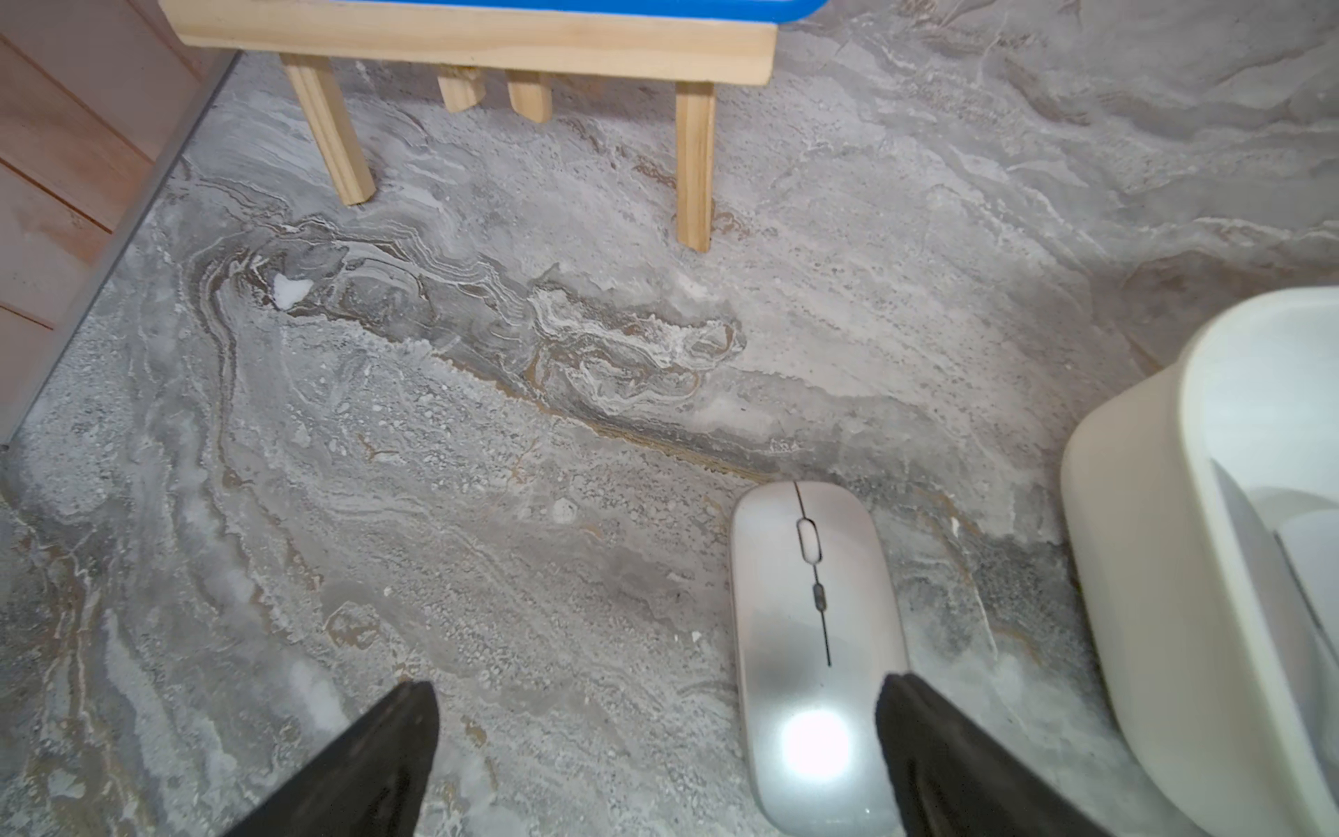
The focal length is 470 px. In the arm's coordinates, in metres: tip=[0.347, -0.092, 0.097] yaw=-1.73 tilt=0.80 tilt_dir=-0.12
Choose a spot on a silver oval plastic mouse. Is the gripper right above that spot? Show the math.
Silver oval plastic mouse: at (820, 640)
Going straight down, the gripper lands at: (666, 649)
Gap right in the picture ≈ 0.051 m
Gap up in the picture ≈ 0.005 m
Picture right, in the arm's axes = (cos(yaw), sin(yaw)) = (cos(-1.73), sin(-1.73)) = (-0.159, -0.987)
Picture up, in the arm's axes = (-sin(yaw), cos(yaw)) = (0.987, -0.159)
Move = gap right × picture right + gap up × picture up = 0.051 × (-0.159, -0.987) + 0.005 × (0.987, -0.159) = (-0.003, -0.051) m
New position = tip + move = (0.347, -0.092) + (-0.003, -0.051) = (0.344, -0.143) m
Length of the move = √((-0.003)² + (-0.051)²) = 0.051 m
Lined up (within 0.02 m)? 0.051 ≥ 0.02, so no
